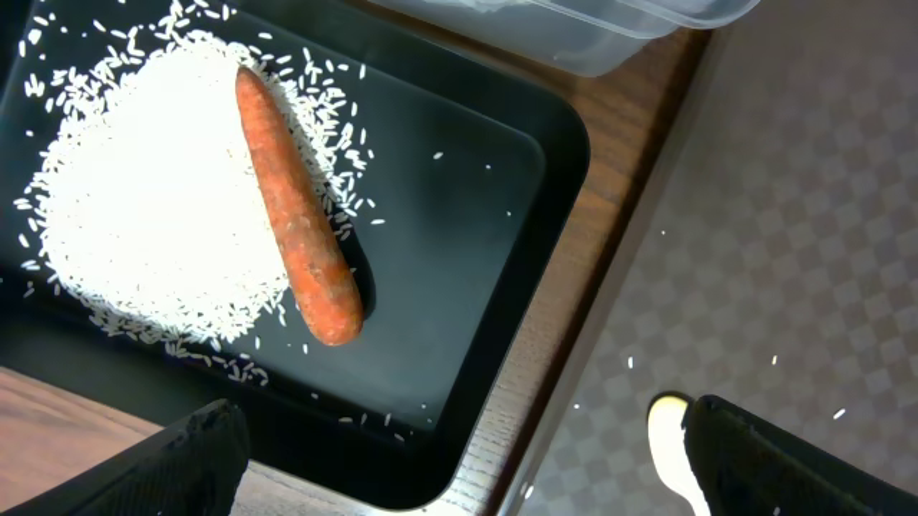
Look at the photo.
To be level with the black tray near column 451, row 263, the gripper must still advance 13.2 cm.
The left/right gap between the gripper fingers and the black tray measures 0.5 cm to the left.
